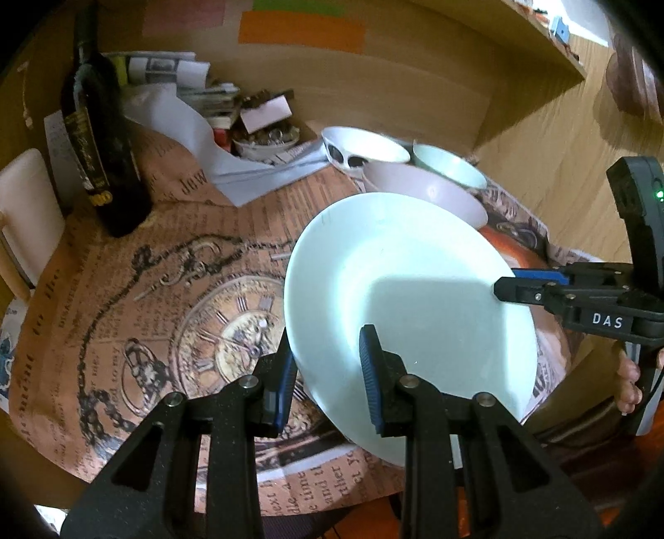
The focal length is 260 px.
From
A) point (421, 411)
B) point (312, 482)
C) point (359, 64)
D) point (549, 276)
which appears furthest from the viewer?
point (359, 64)

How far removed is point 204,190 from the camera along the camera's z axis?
265 millimetres

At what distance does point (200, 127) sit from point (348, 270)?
26.3 centimetres

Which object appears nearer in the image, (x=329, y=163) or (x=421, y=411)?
(x=421, y=411)

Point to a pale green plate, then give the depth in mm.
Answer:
(407, 299), 159 mm

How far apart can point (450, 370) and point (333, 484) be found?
102 mm

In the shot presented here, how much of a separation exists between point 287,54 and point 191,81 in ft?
0.588

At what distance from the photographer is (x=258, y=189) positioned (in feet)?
1.004

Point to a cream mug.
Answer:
(25, 220)

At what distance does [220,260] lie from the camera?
216 millimetres

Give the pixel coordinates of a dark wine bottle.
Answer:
(104,149)

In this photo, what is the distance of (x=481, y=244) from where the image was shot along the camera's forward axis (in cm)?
18.4

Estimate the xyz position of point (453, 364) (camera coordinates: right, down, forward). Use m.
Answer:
(0.076, 0.060, 0.138)

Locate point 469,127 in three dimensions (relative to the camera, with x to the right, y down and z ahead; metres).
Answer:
(0.310, -0.314, 0.450)

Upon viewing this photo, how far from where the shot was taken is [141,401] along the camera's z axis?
116 mm

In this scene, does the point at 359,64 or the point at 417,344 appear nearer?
the point at 417,344

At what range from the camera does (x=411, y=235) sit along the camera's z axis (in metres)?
0.186

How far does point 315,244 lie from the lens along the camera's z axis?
14.9 cm

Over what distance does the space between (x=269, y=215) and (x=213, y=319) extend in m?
0.142

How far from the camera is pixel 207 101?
0.242 m
